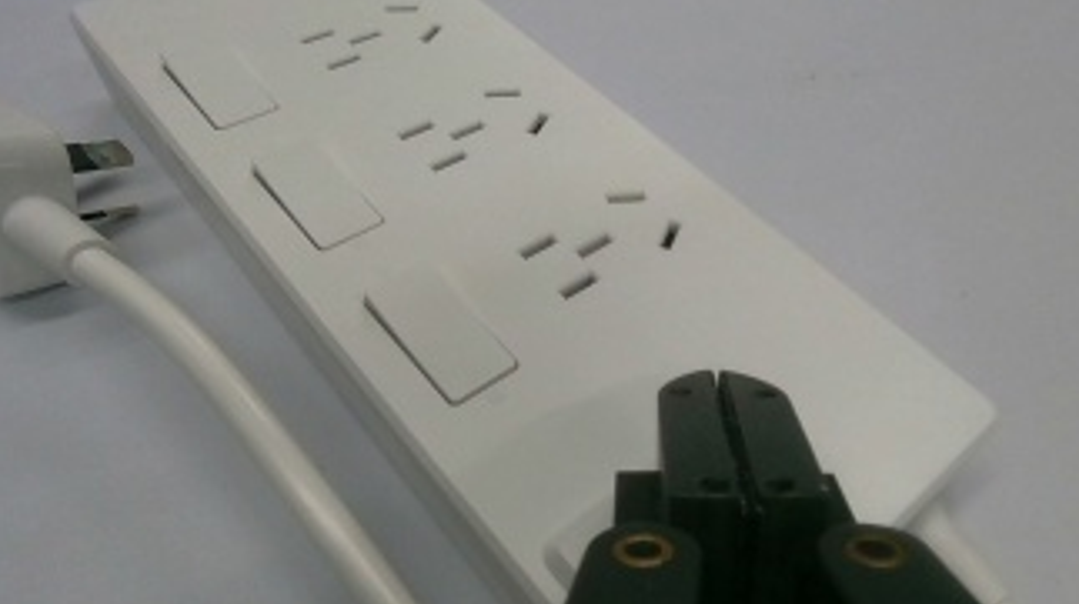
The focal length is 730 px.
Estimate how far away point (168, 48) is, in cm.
16.3
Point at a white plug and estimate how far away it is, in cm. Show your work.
Pixel: (5, 161)
Opposite edges: (31, 118), (31, 288)
Size in pixels = 288 - 118 = 170 px
Actual size ≈ 3.3 cm
Depth = focal length · actual size / size in pixels = 730 · 3.3 / 170 = 14.2 cm
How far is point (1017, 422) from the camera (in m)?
0.16
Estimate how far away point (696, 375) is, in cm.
10.8
